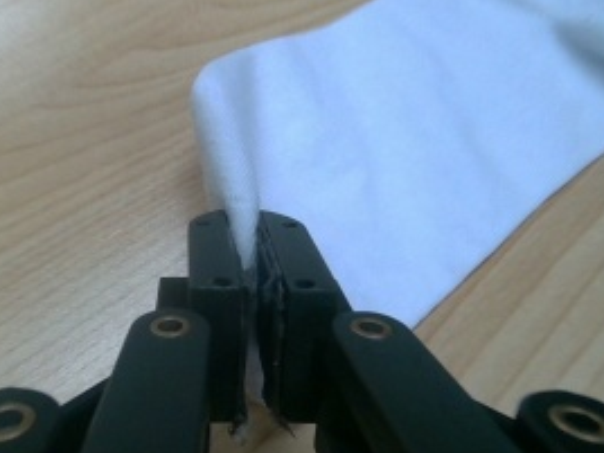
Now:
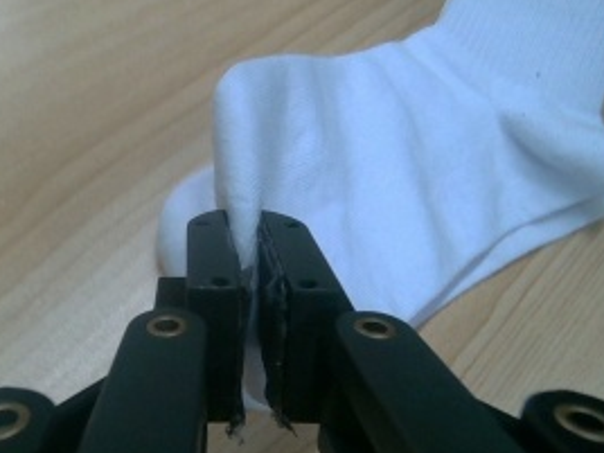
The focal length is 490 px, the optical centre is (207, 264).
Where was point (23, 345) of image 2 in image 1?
out of view
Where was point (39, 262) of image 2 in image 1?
out of view
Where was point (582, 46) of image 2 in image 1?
out of view
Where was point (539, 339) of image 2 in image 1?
out of view
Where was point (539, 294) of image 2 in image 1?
out of view
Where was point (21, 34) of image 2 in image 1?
out of view
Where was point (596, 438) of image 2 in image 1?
on the gripper
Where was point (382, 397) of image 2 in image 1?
on the gripper
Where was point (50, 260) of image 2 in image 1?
out of view
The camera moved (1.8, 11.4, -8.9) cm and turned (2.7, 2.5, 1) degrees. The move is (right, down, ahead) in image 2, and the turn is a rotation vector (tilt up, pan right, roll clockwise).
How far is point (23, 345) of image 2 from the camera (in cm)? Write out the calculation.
Match in image 1: out of view, so can't triangulate
Estimated depth ≈ 14.8 cm
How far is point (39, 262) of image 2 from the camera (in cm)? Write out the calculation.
Match in image 1: out of view, so can't triangulate
Estimated depth ≈ 16.0 cm
